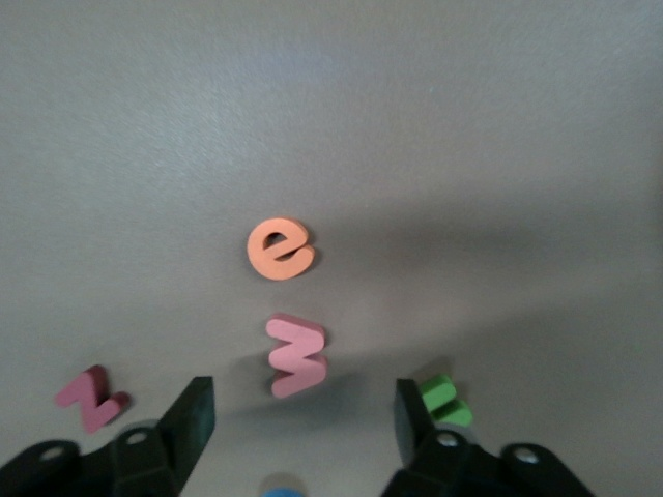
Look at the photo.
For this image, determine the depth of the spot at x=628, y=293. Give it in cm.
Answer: 17.1 cm.
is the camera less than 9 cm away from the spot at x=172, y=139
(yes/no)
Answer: No.
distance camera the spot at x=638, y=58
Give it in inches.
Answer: 6.2 in.
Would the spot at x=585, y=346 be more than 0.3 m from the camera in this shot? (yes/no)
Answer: No.
